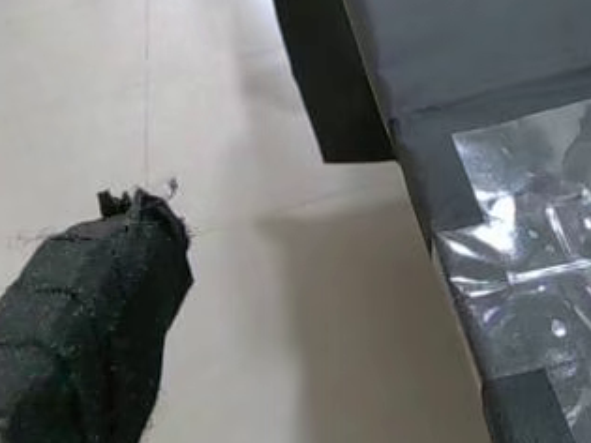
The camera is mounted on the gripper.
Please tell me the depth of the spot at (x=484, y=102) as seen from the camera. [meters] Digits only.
0.290
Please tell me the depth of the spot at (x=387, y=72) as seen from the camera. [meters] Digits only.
0.327
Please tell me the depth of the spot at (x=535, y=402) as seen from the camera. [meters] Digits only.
0.203
